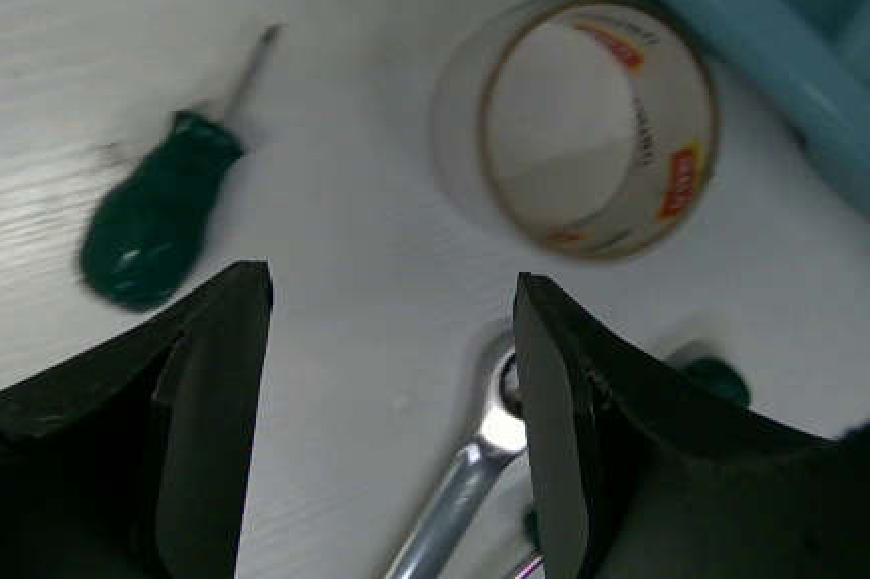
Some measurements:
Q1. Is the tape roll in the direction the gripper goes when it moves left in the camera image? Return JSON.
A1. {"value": "no"}

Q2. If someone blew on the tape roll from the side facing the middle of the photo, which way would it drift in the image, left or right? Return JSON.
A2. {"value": "right"}

